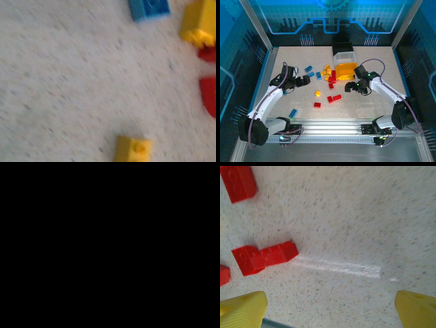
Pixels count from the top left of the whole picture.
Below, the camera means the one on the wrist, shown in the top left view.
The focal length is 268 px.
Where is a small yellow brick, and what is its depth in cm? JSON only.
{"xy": [132, 155], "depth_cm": 23.2}
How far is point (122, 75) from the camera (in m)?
0.264
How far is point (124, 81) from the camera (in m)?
0.264
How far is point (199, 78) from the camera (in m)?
0.303
